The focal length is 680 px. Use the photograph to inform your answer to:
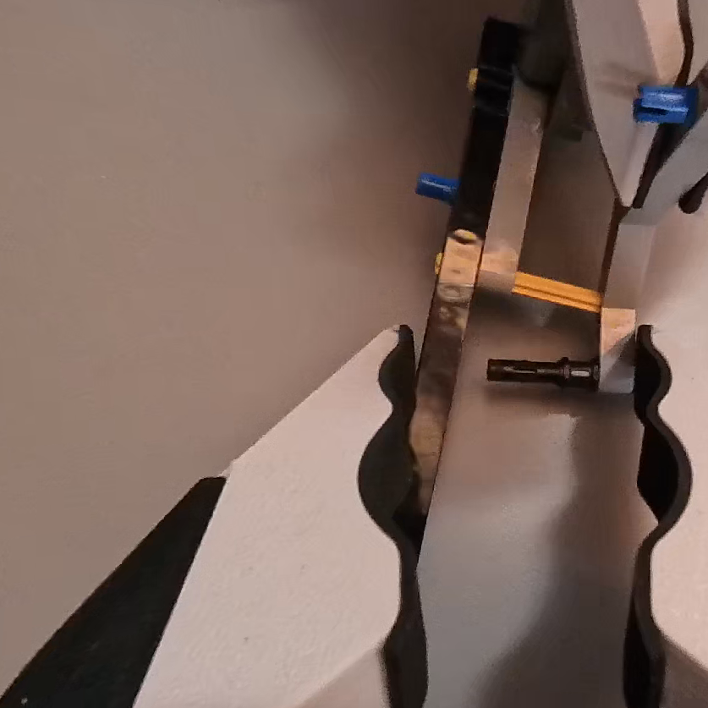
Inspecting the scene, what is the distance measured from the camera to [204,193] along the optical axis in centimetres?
18.4

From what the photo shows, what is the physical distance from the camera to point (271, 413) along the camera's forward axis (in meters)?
0.163

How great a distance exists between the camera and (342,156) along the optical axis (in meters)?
0.181

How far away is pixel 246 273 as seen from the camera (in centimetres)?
17.5

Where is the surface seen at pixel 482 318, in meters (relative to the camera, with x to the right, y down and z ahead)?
(0.032, -0.009, 0.161)

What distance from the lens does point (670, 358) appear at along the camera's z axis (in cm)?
10.8

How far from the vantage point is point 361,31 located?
0.192 metres

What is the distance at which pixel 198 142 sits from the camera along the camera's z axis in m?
0.189

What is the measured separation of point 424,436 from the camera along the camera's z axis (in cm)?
14.4

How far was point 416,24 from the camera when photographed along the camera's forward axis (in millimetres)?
191
